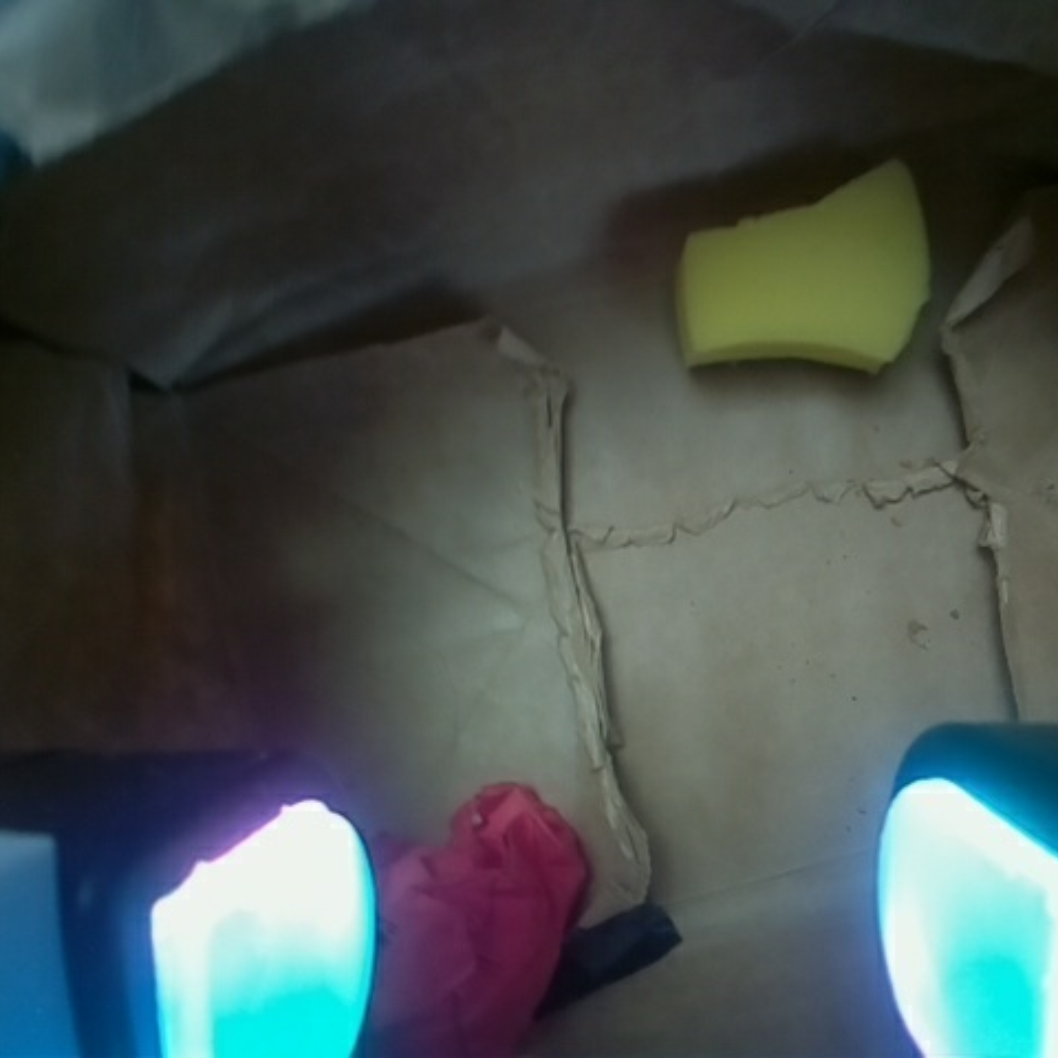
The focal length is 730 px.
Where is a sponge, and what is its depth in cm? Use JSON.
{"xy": [823, 281], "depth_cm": 16.0}
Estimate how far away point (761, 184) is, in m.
0.18
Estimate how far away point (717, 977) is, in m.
0.18
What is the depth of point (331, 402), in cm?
18.7
